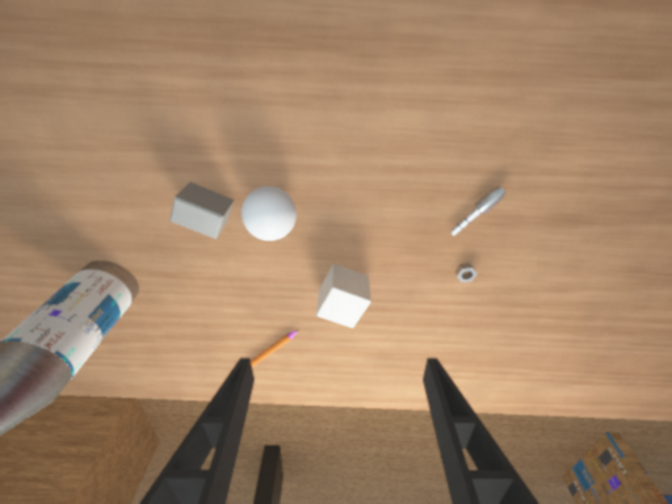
Prompt: How much distance separates the camera from the plug seen at <481, 206>, in centimetres?
Response: 26.5 centimetres.

Prompt: What's the range from the camera to the point at <305, 187>, in centimetres?
Response: 26.9 centimetres.

Prompt: delta depth the nut seen at <466, 276> vs the ball seen at <268, 213>, in centimetres?
Response: 7.4 centimetres.

Prompt: Is the camera more than 70 centimetres away from the pen seen at <273, 348>? True or false?
Response: False.

